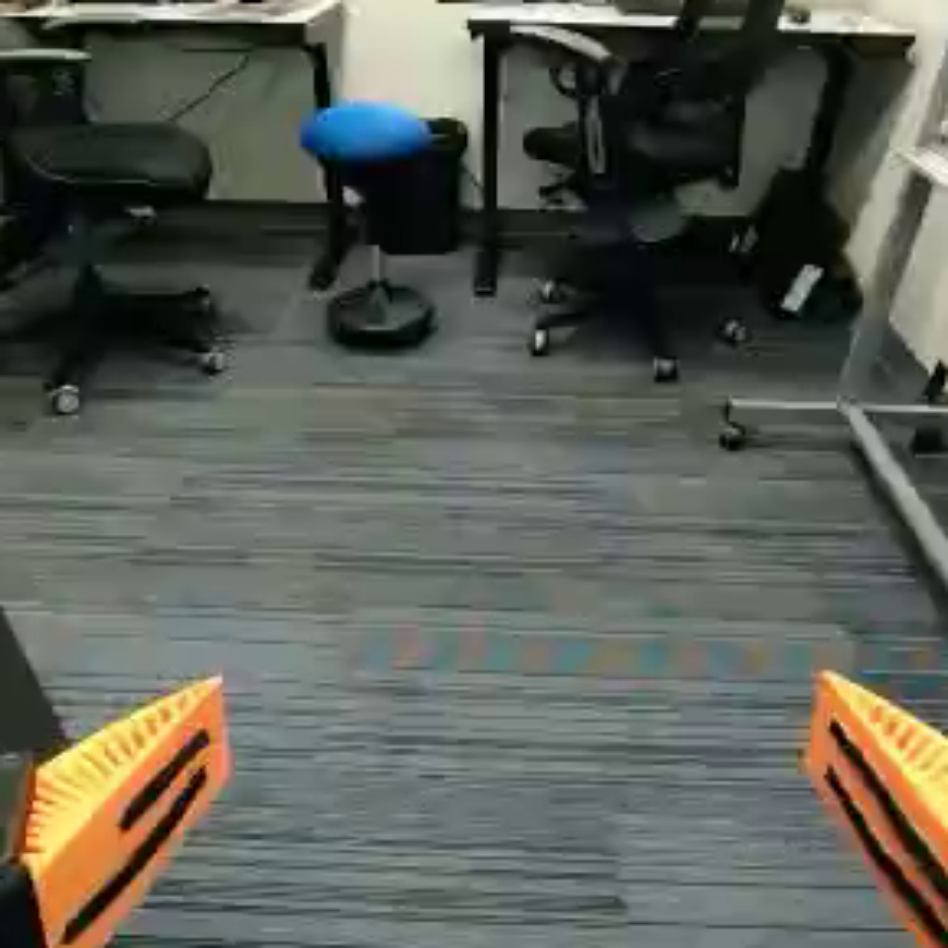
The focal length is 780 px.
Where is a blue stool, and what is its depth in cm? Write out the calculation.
Location: (364, 142)
Endpoints: (367, 102), (367, 348)
Span in pixels = 348 - 102 = 246 px
True span: about 61.0 cm
Distance from the camera = focal length * true span / span in pixels = 780 * 61.0 / 246 = 193.4 cm
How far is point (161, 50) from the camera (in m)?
2.655
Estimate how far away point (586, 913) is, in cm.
100.3
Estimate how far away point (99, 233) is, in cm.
188.8
